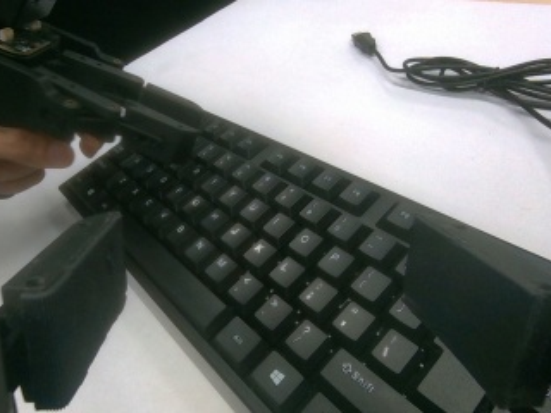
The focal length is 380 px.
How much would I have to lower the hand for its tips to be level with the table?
0.09 metres
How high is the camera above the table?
0.18 metres
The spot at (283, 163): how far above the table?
0.02 metres
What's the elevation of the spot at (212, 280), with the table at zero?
0.02 metres
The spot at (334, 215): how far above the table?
0.02 metres
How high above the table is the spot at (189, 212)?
0.02 metres
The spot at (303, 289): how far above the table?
0.02 metres
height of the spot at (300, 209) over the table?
0.02 metres
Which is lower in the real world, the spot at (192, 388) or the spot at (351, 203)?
the spot at (192, 388)
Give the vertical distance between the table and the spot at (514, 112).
0.00 metres
